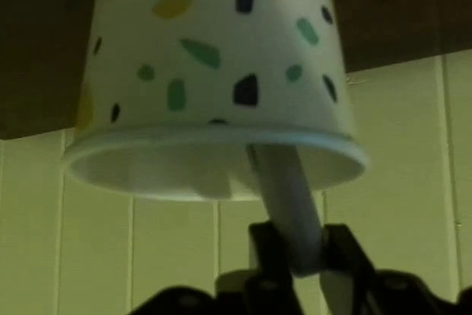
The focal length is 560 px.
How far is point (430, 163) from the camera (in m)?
0.360
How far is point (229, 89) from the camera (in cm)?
13.3
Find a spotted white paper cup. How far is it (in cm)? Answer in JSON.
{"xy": [209, 27], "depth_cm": 13.8}
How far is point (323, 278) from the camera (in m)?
0.162
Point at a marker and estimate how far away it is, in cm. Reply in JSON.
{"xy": [286, 198], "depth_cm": 16.1}
